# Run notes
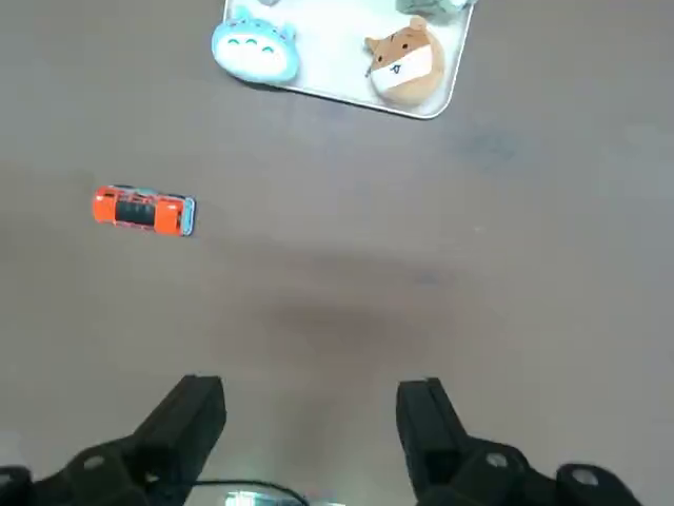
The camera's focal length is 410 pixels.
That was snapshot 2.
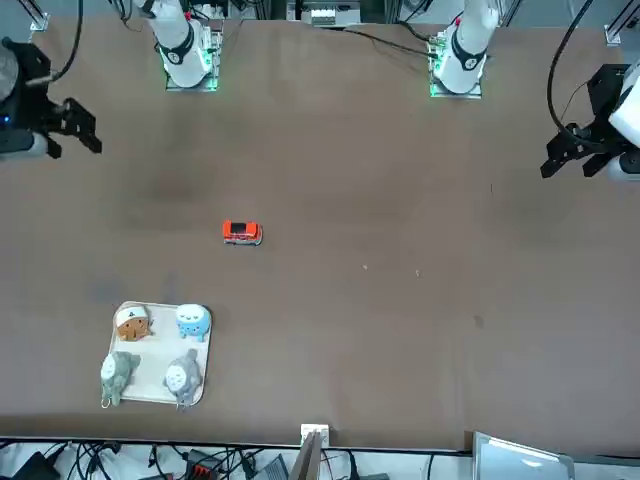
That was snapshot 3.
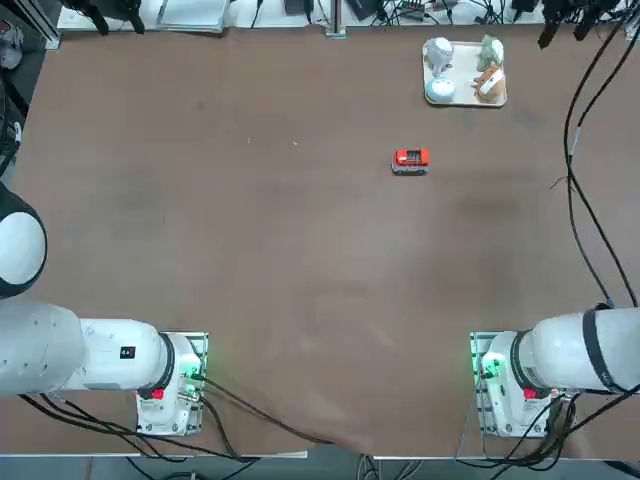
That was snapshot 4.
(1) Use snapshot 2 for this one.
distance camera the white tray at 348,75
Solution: 0.534 m
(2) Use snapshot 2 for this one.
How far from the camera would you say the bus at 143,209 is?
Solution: 0.509 m
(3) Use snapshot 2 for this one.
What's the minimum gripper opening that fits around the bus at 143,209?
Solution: 0.050 m
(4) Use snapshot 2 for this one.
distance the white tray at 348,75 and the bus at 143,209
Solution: 0.314 m
